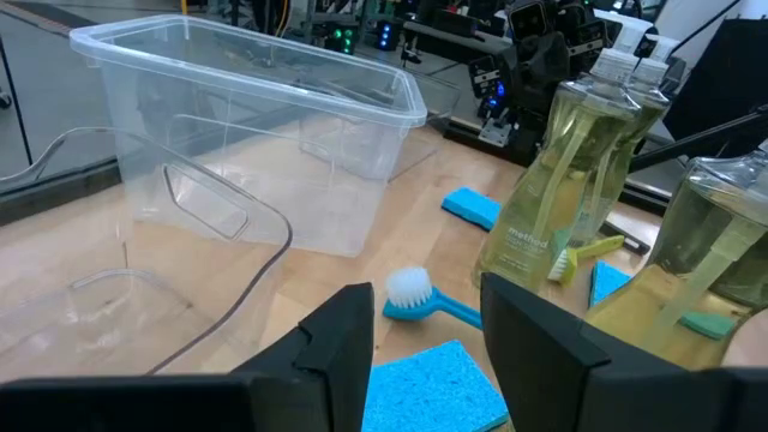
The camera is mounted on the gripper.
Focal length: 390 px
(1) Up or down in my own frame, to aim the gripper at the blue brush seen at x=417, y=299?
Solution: Move the gripper down.
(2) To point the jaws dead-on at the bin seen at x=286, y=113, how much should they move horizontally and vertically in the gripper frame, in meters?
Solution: It's 0.085 m to the left and 0.032 m up in the gripper's frame.
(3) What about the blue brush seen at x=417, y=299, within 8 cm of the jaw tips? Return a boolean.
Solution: false
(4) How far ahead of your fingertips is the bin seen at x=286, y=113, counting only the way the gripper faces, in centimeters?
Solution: It's 19.7 cm.
